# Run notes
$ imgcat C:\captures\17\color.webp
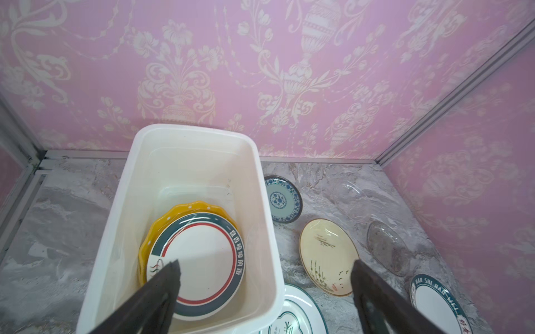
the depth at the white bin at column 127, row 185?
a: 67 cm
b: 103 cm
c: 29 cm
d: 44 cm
c
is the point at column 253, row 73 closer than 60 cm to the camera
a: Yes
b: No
a
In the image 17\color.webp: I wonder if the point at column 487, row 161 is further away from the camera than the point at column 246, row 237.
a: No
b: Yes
b
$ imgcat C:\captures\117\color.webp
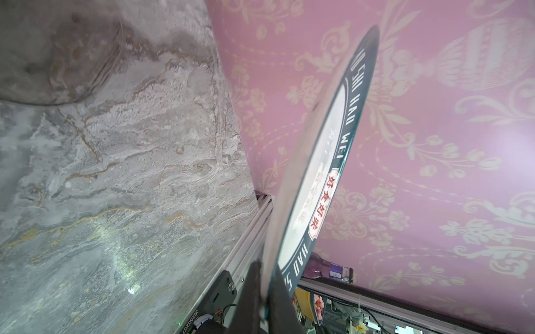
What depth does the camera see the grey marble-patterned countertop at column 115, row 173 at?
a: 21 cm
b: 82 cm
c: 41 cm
a
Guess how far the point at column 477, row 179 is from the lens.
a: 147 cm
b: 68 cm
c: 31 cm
c
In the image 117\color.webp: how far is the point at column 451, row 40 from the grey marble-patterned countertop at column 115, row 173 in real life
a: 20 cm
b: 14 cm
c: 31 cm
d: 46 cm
d
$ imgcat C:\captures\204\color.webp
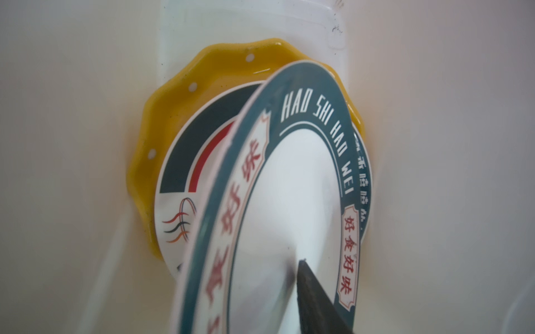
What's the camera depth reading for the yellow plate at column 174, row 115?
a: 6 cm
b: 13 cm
b
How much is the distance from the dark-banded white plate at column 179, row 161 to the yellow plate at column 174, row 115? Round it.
3 cm.
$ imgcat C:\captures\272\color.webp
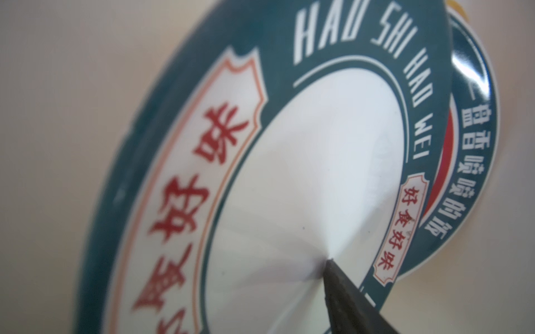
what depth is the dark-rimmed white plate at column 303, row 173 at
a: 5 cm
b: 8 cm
b
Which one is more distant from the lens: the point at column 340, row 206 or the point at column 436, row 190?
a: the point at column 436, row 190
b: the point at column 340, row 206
a
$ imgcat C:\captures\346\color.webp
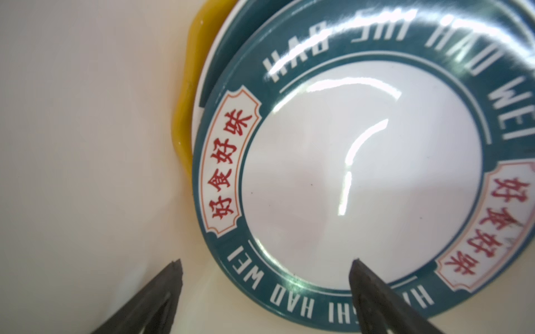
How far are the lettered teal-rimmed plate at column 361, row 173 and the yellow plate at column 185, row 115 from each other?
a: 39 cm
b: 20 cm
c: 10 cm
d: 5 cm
c
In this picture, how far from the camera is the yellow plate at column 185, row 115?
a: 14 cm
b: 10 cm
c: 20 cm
b
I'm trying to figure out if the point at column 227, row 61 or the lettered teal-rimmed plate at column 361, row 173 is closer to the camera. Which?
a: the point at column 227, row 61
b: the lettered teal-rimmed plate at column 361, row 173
a
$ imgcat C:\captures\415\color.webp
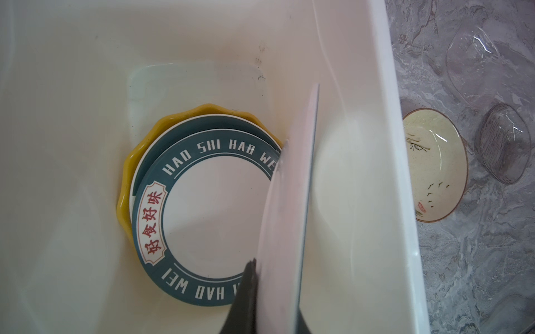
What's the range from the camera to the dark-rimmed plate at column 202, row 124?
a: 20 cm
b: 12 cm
a
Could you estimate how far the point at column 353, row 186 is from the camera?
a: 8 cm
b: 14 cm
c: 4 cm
b
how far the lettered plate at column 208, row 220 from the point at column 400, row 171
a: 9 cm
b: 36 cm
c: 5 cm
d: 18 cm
d
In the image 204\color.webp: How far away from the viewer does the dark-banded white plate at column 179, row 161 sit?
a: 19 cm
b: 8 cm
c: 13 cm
c
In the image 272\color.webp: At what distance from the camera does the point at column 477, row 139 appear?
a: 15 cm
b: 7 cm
a
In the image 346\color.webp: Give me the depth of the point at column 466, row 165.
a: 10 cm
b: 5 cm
a
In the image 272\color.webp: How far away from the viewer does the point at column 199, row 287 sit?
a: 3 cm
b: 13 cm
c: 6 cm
c
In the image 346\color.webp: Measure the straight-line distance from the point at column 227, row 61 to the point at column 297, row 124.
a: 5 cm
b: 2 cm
a
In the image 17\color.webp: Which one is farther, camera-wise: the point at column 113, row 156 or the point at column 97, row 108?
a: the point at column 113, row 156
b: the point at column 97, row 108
a
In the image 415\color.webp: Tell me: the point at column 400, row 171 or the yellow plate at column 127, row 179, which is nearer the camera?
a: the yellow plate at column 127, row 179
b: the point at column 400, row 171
b
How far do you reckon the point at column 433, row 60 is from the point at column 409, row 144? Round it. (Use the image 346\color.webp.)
4 cm.
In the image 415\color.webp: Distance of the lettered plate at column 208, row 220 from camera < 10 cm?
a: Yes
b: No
b
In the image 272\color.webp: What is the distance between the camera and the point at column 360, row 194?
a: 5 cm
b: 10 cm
b
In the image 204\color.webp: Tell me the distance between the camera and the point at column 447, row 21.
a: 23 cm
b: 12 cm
b
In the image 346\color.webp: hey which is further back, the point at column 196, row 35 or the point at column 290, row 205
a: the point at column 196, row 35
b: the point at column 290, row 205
b
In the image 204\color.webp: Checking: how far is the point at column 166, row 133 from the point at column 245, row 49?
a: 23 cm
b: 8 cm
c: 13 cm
b
